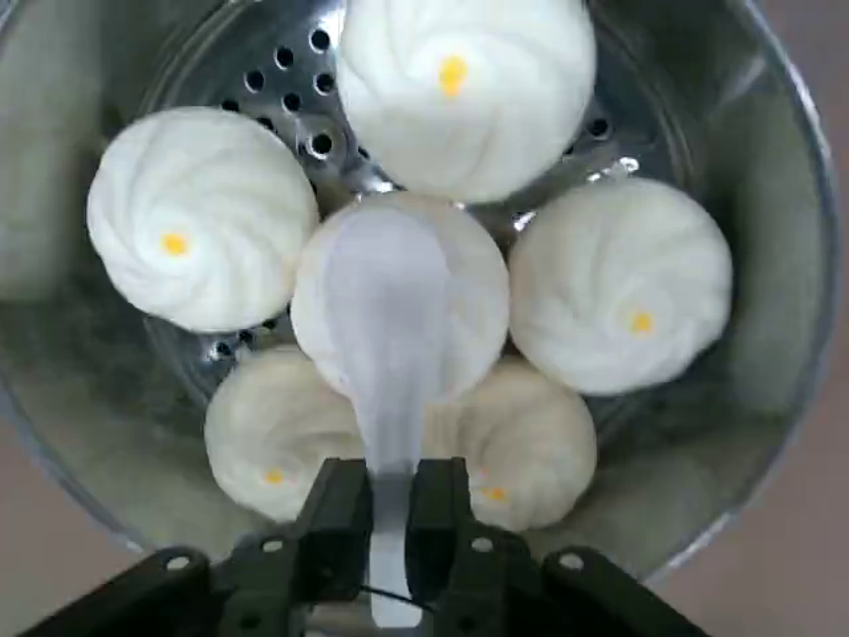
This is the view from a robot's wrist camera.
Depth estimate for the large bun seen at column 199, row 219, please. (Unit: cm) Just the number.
16.1

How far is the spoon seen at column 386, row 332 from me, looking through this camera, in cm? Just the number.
14.1

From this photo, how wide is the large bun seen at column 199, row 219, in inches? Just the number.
2.7

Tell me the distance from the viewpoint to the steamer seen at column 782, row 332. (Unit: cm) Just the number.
15.2

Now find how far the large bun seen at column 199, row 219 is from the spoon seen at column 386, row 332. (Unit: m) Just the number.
0.073

